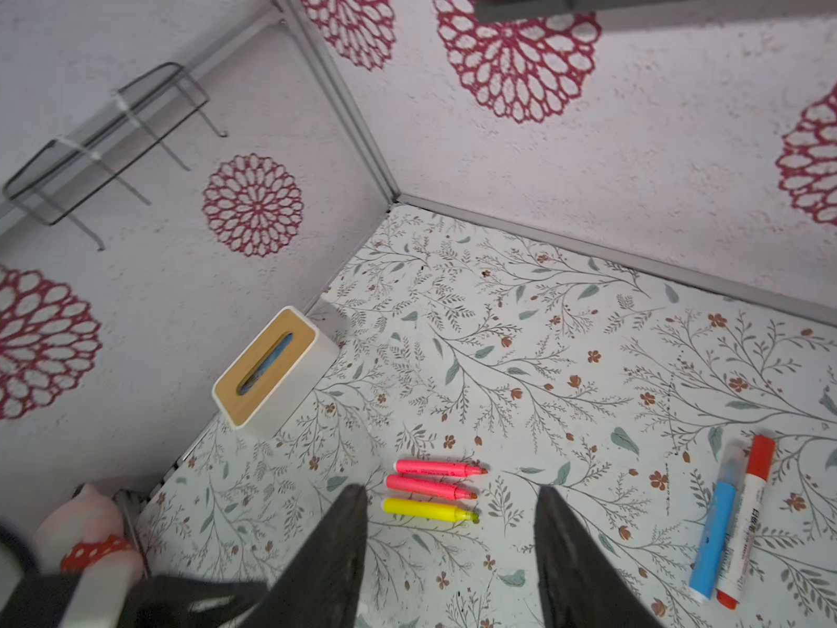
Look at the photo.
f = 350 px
Query: Would pulling the blue pen located at 721,508 to the left bring it closer to the centre of the photo?
Result: yes
Query: Scanning the image right to left, which of the blue pen located at 721,508 or the yellow pen located at 396,506 would the arm reach last?
Result: the yellow pen
